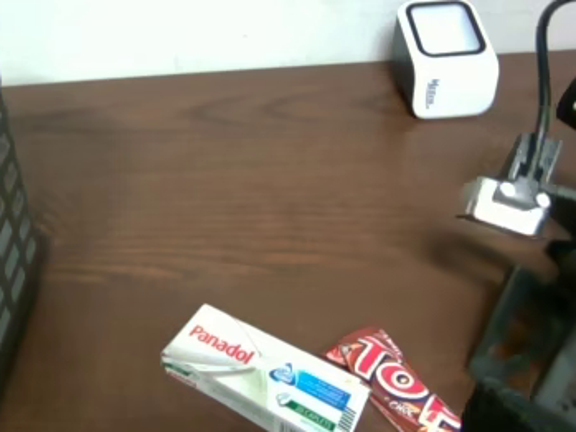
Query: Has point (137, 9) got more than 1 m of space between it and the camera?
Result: no
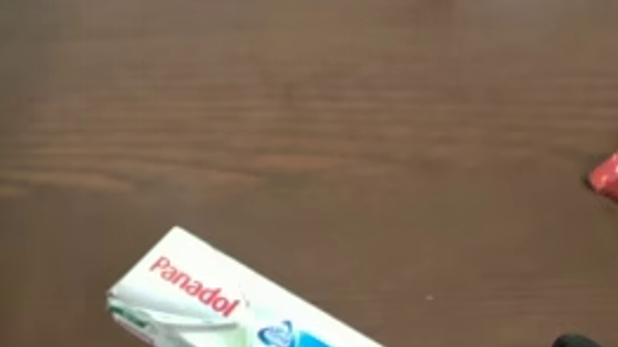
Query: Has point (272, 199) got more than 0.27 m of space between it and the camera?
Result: yes
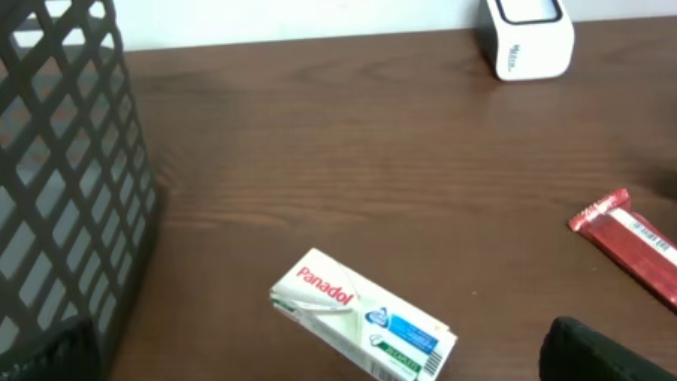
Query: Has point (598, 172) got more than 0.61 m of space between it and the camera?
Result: no
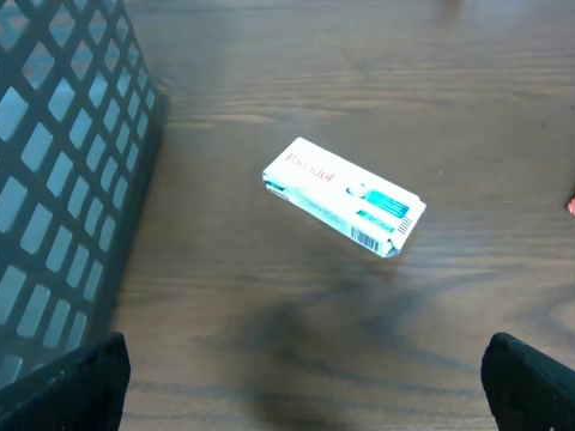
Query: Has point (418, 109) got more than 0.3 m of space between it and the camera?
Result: yes
